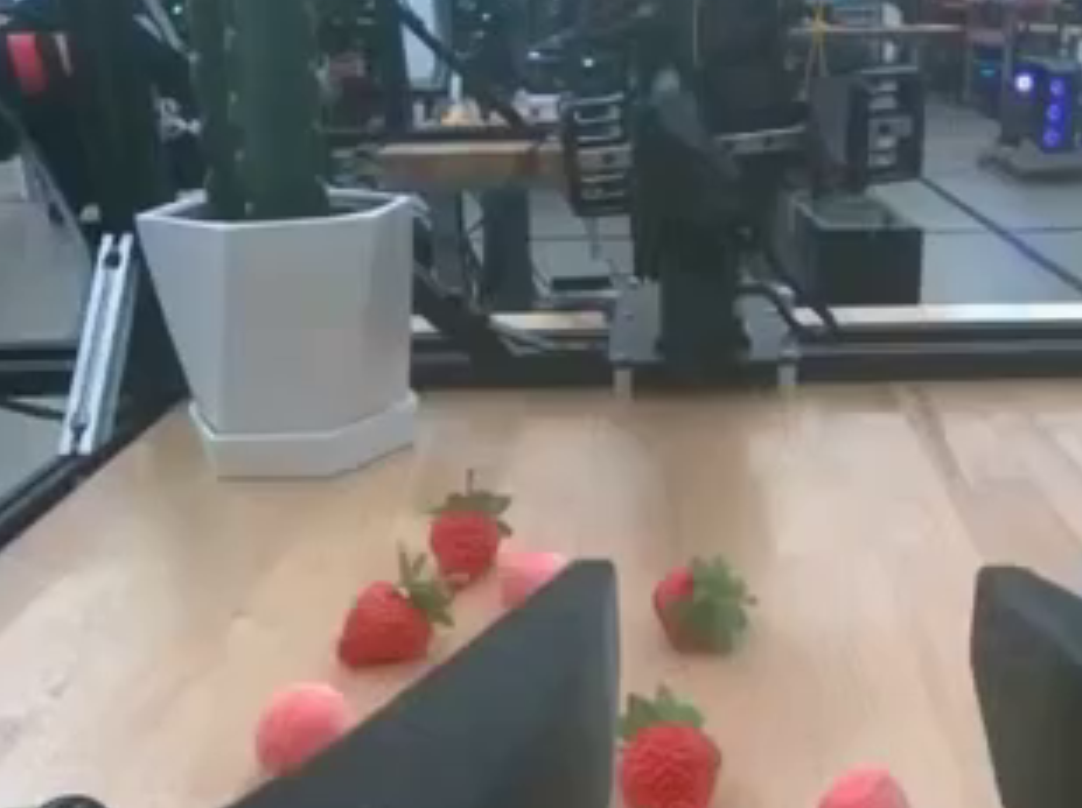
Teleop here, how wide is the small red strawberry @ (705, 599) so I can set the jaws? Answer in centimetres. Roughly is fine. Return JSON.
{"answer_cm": 4}
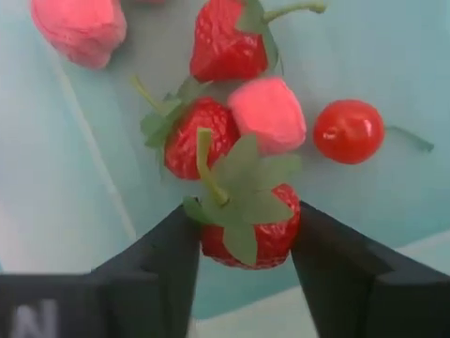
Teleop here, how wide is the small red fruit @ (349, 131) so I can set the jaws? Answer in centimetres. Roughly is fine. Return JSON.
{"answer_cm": 3}
